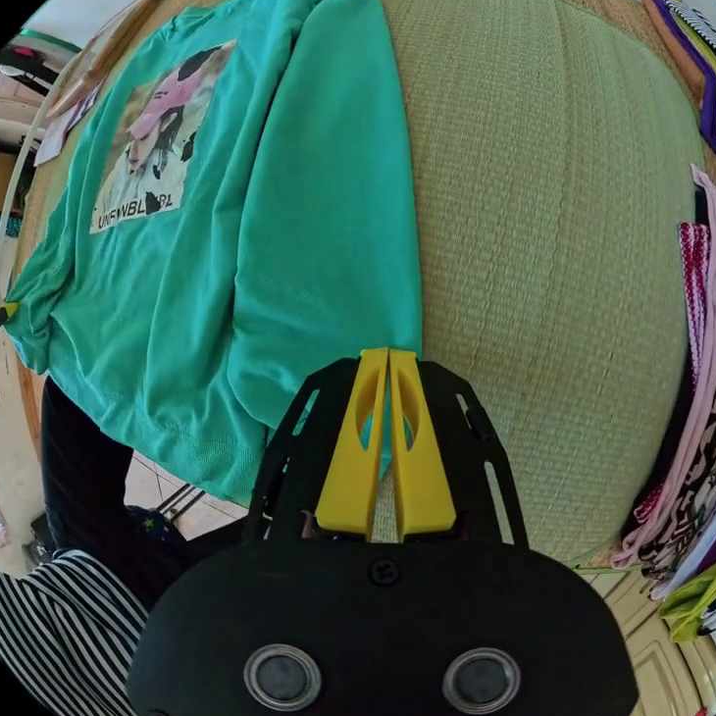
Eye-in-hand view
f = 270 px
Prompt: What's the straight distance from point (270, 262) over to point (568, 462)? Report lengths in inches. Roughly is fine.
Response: 13 in.

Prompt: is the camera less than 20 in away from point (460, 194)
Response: Yep.

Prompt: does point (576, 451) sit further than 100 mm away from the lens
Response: Yep.

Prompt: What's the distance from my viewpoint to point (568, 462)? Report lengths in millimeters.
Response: 202 mm.

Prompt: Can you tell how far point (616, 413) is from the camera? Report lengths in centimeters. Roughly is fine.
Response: 18 cm.

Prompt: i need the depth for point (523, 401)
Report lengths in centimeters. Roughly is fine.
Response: 21 cm.

